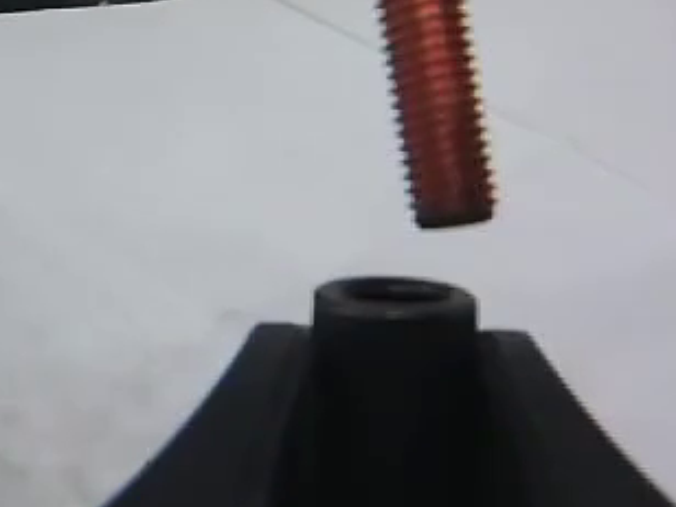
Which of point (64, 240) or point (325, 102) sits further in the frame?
point (325, 102)

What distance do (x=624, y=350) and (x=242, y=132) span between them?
22.6 centimetres

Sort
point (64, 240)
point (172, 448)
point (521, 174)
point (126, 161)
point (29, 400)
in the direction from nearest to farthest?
point (172, 448)
point (29, 400)
point (64, 240)
point (126, 161)
point (521, 174)

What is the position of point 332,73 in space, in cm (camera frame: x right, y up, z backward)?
(-0.4, 11.6, -69.0)

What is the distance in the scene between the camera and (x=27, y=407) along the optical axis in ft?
1.16

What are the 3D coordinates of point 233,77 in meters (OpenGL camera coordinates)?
(-0.062, 0.104, -0.639)

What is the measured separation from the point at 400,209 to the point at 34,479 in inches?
10.25

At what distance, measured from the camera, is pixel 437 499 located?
0.11m

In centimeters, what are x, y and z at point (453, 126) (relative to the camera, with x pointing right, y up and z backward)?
(1.1, 1.2, -10.0)

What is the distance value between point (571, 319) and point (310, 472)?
394 millimetres

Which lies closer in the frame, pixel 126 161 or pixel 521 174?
pixel 126 161

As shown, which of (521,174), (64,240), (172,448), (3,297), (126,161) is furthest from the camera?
(521,174)

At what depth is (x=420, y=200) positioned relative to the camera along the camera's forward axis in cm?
10.3

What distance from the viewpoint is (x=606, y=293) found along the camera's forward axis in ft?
1.73

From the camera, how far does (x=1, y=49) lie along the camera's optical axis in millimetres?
588

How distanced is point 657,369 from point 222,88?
29.0cm

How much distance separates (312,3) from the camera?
80.2cm

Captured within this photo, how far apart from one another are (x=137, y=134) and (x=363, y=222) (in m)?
0.12

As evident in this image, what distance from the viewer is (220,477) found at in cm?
8.7

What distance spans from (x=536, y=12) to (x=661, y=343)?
284 millimetres

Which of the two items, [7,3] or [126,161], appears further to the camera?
[7,3]

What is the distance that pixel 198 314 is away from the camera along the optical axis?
1.383 ft

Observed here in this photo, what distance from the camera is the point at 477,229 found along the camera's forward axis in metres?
0.55
